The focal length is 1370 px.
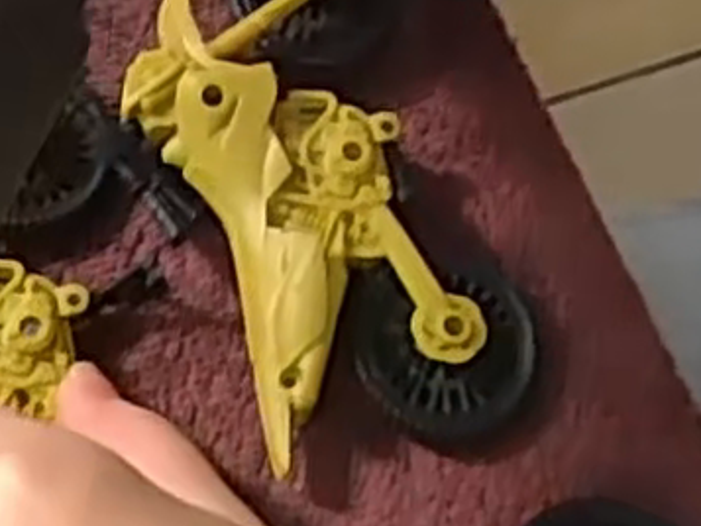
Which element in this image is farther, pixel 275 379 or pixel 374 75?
pixel 374 75

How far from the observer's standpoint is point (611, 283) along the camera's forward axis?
11.51 inches

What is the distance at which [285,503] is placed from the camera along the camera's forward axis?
0.266m

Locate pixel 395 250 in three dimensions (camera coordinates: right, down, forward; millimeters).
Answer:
(9, -3, 272)

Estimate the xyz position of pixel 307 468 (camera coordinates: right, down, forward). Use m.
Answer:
(-0.009, 0.040, 0.268)

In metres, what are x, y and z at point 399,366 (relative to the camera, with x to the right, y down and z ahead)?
(0.010, 0.021, 0.273)

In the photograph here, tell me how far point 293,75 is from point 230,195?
0.034m

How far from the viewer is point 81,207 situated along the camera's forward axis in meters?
0.284

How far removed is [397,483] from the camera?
0.269 m

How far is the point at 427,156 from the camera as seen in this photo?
30.1 cm

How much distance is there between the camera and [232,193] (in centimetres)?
27.4

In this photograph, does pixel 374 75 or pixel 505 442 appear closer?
pixel 505 442

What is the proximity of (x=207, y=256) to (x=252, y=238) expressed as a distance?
0.017 meters

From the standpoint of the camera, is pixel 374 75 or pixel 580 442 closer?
pixel 580 442

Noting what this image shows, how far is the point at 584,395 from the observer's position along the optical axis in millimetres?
275

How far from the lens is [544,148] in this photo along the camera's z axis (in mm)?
306

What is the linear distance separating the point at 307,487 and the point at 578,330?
0.213 feet

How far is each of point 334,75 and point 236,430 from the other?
0.080 metres

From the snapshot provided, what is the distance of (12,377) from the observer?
10.15 inches

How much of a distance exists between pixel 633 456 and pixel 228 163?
99mm

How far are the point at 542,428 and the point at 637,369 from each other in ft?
0.081
